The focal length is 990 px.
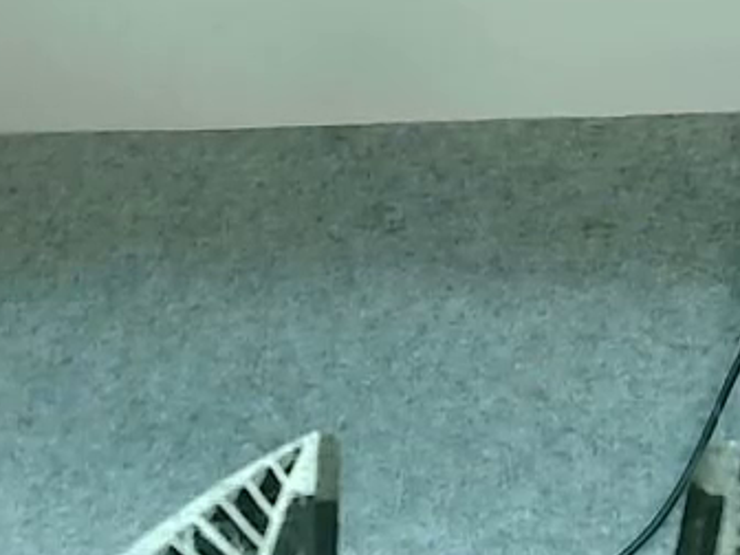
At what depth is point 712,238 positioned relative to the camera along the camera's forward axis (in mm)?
436

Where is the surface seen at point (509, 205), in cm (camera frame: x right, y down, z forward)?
(6.8, -3.5, 47.9)

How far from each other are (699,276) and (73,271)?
1.049ft

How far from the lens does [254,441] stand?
0.44 metres

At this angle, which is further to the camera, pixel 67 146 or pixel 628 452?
pixel 67 146

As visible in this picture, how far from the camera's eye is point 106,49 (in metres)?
0.54

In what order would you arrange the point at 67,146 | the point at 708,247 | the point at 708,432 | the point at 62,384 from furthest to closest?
the point at 67,146
the point at 62,384
the point at 708,247
the point at 708,432

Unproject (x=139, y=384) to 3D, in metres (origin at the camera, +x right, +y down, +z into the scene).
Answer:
(-0.110, 0.051, 0.479)

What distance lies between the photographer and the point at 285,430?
0.44m

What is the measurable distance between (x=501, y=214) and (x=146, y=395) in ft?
0.62

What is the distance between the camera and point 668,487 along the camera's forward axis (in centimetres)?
37.9

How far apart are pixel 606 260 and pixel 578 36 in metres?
0.10

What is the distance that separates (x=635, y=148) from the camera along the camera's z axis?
47.7 cm

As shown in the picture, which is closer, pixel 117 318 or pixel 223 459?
pixel 223 459

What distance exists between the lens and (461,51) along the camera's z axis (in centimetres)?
47.9

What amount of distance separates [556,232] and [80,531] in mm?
252

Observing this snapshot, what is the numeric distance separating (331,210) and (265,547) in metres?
0.41

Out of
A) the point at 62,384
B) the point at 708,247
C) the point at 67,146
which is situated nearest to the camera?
the point at 708,247

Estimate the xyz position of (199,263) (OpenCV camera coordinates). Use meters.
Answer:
(-0.088, -0.007, 0.514)

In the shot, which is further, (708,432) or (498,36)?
(498,36)

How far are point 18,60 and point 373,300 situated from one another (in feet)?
0.82

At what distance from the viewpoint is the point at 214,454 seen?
1.456ft

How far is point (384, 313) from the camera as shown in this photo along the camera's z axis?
1.521 ft
